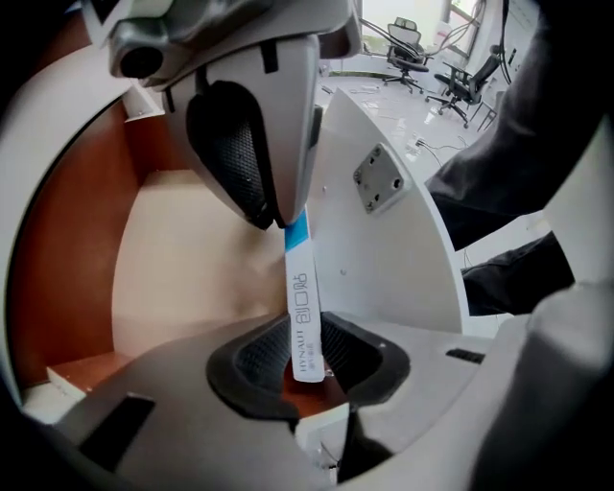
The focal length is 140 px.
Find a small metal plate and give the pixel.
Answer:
(373, 178)

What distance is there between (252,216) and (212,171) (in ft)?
0.12

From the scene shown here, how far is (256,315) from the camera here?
0.439 feet

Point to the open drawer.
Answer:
(77, 240)

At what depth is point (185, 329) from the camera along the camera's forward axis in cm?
10.7

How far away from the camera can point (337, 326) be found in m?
0.08

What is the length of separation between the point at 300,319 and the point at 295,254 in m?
0.05

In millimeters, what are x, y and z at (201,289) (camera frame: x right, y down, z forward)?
(-107, 46, 127)

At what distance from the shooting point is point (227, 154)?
7.2cm

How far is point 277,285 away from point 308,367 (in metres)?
0.09

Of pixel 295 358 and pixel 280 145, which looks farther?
pixel 295 358

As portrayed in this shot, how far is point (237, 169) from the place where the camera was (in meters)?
0.08

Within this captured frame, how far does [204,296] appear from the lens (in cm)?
12.5

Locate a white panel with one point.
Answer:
[384, 258]

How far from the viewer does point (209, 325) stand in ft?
0.38

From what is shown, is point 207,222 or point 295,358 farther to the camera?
point 207,222

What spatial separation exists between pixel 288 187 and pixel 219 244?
124 mm

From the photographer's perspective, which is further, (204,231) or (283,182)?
(204,231)

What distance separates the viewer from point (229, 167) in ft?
0.25

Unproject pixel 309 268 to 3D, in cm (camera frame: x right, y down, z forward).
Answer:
(0.2, 1.7, 10.2)
